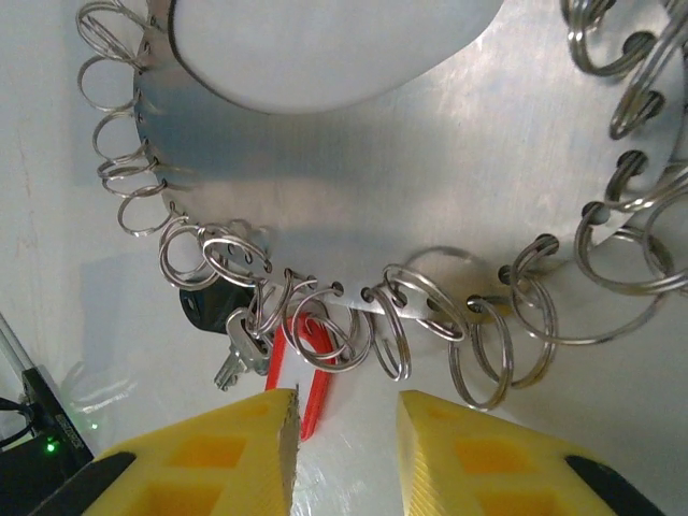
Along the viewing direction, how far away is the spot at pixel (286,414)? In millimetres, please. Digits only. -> 78
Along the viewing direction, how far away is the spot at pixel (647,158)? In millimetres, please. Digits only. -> 69
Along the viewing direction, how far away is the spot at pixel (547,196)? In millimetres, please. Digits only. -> 80
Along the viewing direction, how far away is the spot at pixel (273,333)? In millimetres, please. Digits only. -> 141
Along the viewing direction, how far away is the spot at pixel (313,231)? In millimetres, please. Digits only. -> 122
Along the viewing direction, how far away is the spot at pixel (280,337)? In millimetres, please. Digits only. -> 137
